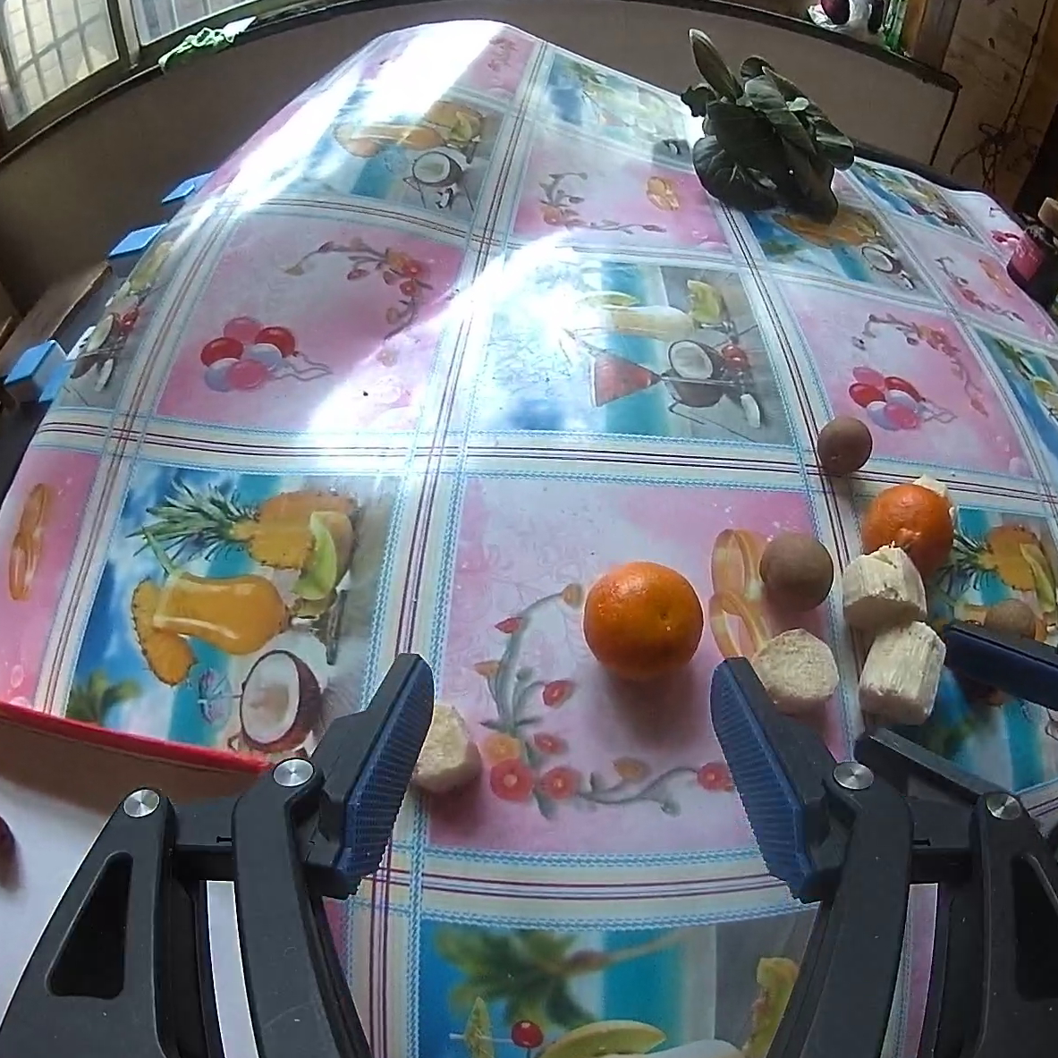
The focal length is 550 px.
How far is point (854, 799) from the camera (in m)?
0.069
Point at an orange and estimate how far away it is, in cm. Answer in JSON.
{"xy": [644, 612], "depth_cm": 14.2}
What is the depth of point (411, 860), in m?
0.130
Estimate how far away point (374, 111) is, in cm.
26.4
